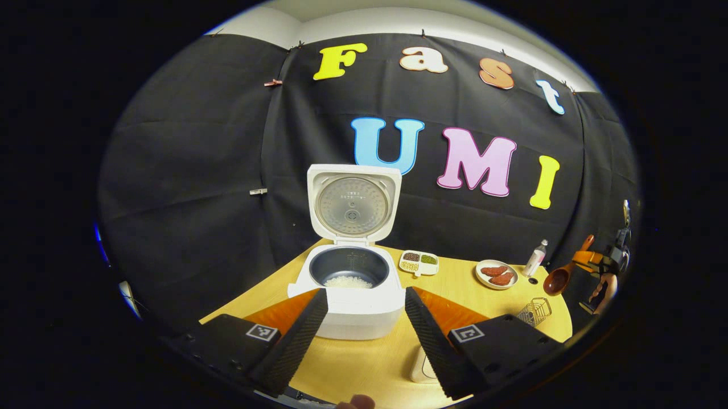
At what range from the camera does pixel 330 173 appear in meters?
0.437

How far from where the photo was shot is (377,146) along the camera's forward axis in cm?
77.0

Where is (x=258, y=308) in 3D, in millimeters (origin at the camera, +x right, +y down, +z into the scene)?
(-292, 320, 361)

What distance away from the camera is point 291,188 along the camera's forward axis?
93.3cm

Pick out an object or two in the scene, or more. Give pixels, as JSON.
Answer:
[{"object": "wire holder", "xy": [534, 311]}, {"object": "tabletop", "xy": [364, 363]}]

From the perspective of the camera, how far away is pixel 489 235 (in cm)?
69.8

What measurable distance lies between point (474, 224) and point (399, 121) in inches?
24.76

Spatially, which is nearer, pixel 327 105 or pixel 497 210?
pixel 497 210

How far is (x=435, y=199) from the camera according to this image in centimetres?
76.7

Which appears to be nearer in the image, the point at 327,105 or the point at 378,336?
the point at 378,336

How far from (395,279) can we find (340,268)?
0.674ft

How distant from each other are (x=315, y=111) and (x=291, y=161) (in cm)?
32.5

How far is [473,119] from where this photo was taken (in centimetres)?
61.3

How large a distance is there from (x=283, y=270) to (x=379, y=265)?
357mm

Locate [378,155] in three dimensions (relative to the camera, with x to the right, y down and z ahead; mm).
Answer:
(65, -251, 781)

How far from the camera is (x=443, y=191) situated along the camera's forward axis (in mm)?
748

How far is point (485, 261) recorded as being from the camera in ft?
2.099

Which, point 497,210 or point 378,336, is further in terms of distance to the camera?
point 497,210
